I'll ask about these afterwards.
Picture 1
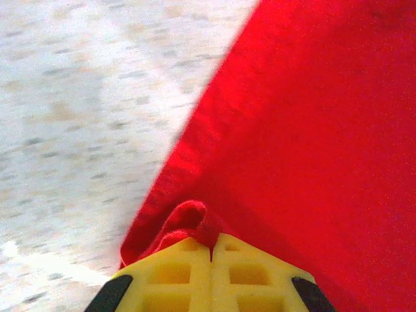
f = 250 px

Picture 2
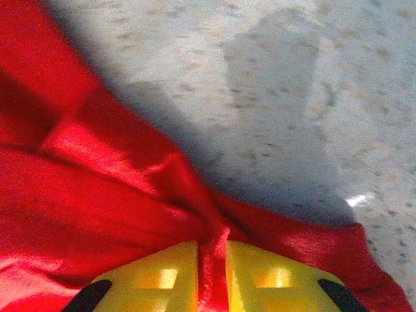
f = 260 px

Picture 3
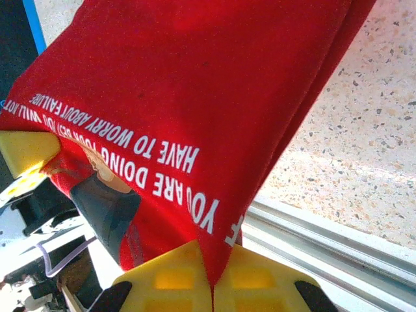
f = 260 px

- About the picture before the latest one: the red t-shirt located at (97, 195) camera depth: 0.089m
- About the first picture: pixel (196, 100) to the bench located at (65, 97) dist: 0.055m
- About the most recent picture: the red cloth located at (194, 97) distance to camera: 0.113m
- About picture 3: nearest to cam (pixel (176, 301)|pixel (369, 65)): pixel (176, 301)
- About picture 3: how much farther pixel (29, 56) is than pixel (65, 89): 0.424m
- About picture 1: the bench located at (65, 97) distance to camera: 0.095m
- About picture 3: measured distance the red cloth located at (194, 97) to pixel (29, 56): 0.671m
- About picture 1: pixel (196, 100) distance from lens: 0.121m
